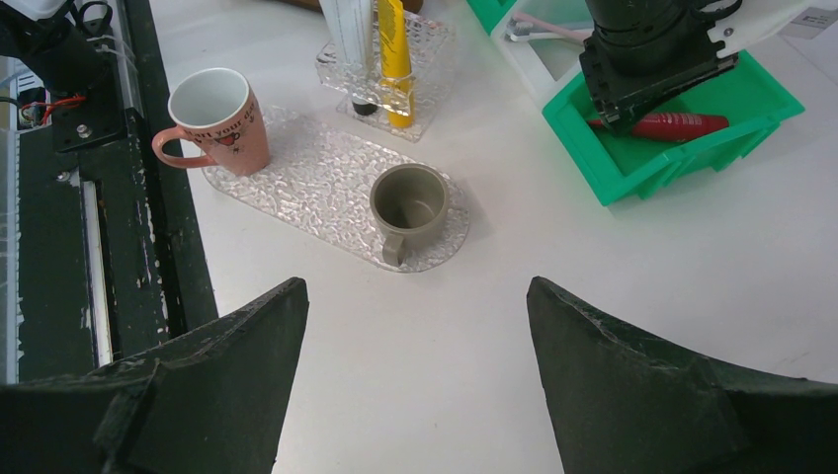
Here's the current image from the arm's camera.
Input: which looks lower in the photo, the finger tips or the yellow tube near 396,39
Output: the finger tips
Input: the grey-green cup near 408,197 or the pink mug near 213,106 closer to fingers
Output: the grey-green cup
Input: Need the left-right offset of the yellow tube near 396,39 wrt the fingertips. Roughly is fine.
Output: 19 millimeters to the left
